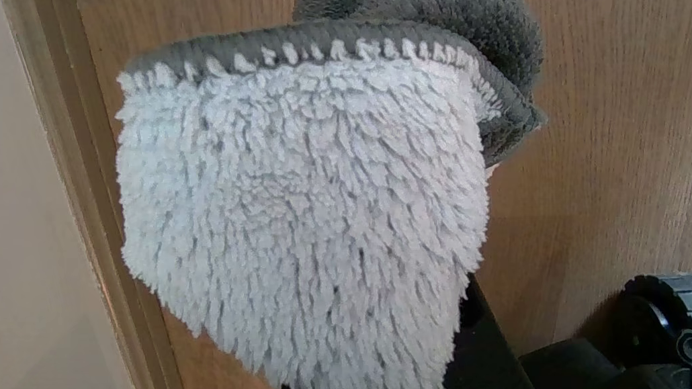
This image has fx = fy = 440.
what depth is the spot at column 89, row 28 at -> 42.2 centimeters
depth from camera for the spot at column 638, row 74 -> 43.3 centimeters
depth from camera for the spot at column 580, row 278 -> 52.0 centimeters
